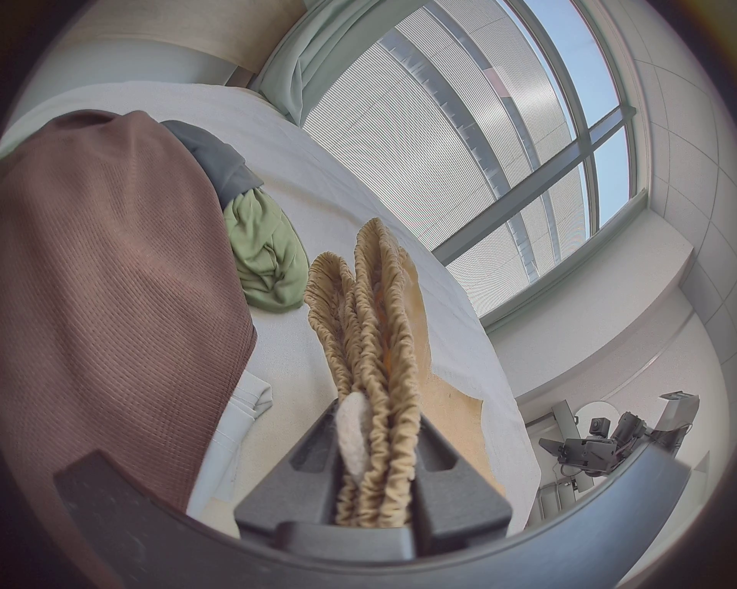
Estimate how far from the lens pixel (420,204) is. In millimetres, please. That's 1223 mm.
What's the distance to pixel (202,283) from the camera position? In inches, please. Somewhere near 4.3 in.
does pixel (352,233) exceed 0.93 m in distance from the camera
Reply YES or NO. NO
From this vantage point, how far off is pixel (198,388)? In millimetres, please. 80 mm from the camera.
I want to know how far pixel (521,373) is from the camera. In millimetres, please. Estimated at 1546 mm.
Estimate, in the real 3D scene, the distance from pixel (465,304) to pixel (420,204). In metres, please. The distance is about 0.701 m.
